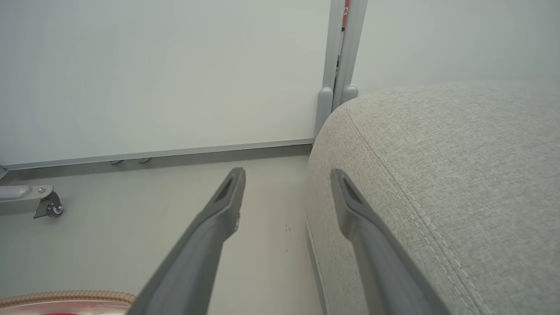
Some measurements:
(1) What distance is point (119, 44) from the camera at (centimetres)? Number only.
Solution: 44.1
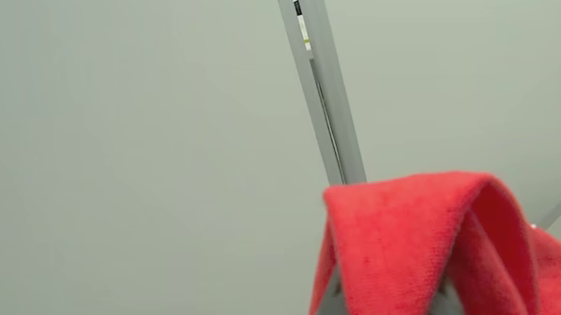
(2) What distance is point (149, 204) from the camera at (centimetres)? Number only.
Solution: 62.7
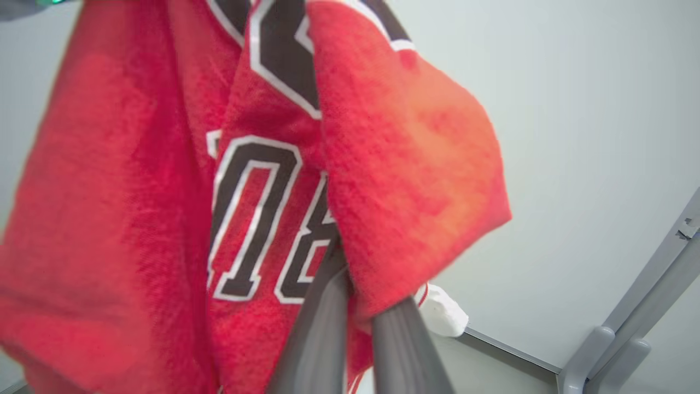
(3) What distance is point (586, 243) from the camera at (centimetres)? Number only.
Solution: 51.4
